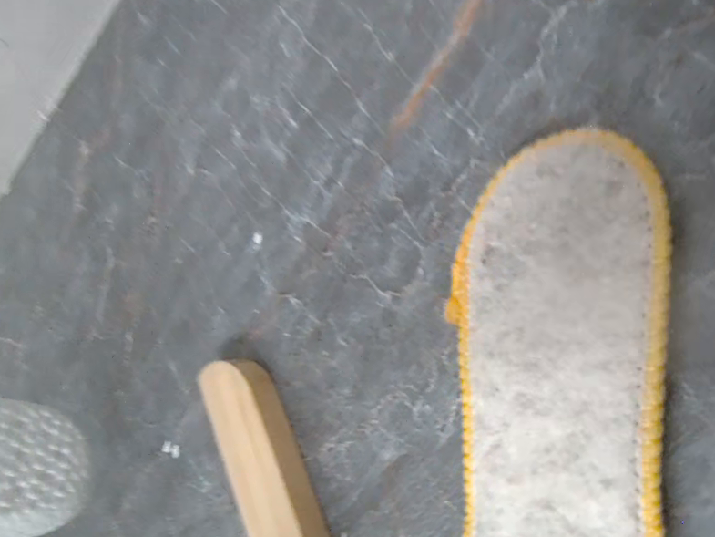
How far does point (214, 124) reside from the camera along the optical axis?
0.283m

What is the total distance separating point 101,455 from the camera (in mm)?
341

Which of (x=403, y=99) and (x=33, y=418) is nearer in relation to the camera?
(x=403, y=99)

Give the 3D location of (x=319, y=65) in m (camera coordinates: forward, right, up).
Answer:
(0.238, -0.011, 0.067)

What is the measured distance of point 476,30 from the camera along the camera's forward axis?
189mm

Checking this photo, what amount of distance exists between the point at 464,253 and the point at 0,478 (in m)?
0.203

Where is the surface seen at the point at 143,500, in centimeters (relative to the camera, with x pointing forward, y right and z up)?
(31.0, -9.9, -10.5)

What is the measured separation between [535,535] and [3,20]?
0.377 metres

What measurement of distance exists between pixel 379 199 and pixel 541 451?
9.9 centimetres

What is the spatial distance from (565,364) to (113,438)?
25.9 cm

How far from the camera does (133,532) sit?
31.6 centimetres

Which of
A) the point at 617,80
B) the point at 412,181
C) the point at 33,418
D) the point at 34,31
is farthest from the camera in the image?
the point at 34,31

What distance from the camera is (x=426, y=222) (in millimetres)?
198

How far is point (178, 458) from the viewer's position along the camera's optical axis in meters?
0.290

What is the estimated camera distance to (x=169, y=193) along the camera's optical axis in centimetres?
30.5

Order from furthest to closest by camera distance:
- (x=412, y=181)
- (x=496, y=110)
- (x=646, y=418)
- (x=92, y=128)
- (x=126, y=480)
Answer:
1. (x=92, y=128)
2. (x=126, y=480)
3. (x=412, y=181)
4. (x=496, y=110)
5. (x=646, y=418)

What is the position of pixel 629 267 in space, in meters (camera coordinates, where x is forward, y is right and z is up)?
(0.139, 0.066, 0.000)

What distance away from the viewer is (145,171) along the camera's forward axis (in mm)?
321

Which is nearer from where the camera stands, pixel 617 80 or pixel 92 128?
pixel 617 80

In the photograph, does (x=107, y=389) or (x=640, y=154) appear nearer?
(x=640, y=154)

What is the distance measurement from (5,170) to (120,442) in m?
0.202

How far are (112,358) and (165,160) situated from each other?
99mm

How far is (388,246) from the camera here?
208mm
